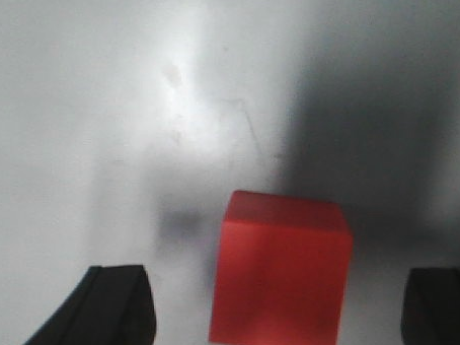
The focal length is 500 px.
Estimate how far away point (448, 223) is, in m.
0.164
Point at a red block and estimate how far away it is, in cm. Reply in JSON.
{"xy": [286, 247], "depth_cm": 13.3}
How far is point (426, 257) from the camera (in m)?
0.167
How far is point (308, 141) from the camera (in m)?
0.162
